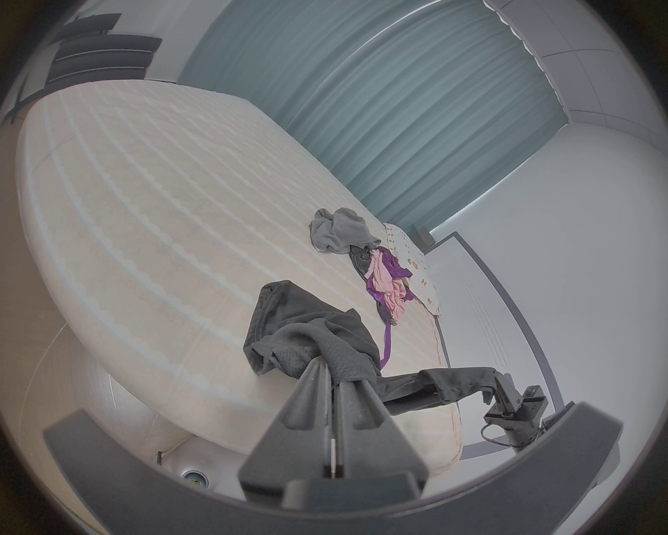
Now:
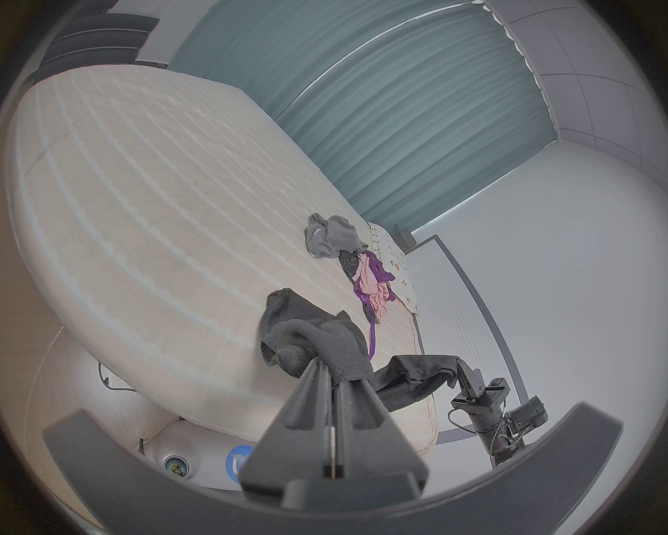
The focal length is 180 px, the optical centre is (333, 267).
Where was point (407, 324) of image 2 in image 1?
[428, 327]
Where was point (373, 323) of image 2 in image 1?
[388, 324]
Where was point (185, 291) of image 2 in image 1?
[166, 276]
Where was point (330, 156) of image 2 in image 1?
[340, 158]
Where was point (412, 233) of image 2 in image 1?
[431, 232]
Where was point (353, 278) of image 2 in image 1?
[365, 275]
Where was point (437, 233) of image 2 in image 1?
[456, 230]
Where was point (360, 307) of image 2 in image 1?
[374, 306]
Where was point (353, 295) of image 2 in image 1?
[365, 293]
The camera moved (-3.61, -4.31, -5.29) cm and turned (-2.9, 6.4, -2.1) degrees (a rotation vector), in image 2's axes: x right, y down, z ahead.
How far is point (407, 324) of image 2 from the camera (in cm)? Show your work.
In image 1: (428, 327)
Lens distortion: too large to triangulate
Estimated depth ≈ 99.1 cm
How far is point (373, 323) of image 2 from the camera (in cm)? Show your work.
In image 1: (388, 324)
Lens distortion: small
Corrected for the turn = (388, 324) rotated by (2.9, -6.4, 2.1) degrees = (364, 314)
Disparity in x = 364 - 373 = -9 px, too small to triangulate
Estimated depth ≈ 65.1 cm
